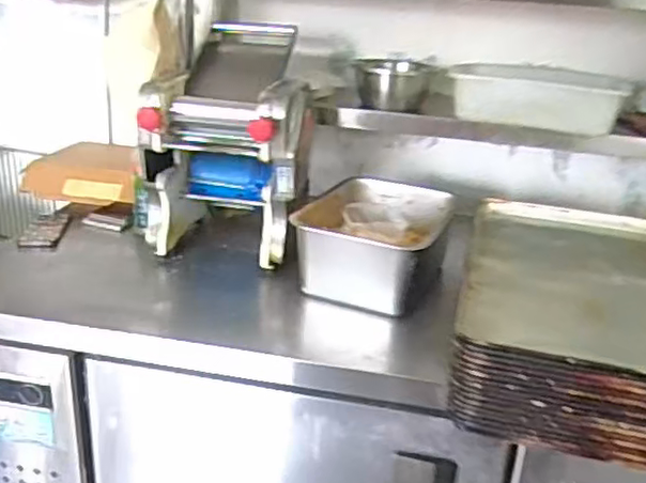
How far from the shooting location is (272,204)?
4.345 feet

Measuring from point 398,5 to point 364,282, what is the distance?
75.0 cm

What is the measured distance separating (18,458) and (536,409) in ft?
3.301

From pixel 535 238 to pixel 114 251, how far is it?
89.9cm

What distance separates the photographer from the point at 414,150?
5.673ft

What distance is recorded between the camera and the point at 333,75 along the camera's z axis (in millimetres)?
1768

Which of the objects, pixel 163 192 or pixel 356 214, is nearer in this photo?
pixel 356 214

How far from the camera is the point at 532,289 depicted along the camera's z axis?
1220mm

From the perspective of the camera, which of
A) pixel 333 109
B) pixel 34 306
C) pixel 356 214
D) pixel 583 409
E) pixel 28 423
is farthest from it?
pixel 333 109

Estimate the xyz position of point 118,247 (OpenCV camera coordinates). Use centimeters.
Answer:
(-46.1, 1.3, 153.0)

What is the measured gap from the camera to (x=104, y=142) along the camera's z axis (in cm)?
196.5

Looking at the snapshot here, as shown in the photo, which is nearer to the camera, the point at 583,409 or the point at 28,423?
the point at 583,409

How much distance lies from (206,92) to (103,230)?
410mm

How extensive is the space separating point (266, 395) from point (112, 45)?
1071mm

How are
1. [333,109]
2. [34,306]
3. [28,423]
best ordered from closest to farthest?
[28,423]
[34,306]
[333,109]

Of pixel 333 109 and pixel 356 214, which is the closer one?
pixel 356 214

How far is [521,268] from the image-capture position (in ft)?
4.183

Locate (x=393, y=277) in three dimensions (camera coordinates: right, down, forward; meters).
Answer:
(0.125, 0.064, 1.216)

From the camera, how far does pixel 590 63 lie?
5.179 feet

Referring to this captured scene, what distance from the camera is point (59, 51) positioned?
181.7 cm

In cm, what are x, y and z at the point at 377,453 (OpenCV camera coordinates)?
(9.1, 35.9, 115.0)

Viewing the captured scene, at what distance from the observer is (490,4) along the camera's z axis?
5.228 ft

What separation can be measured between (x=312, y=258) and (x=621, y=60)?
2.908ft
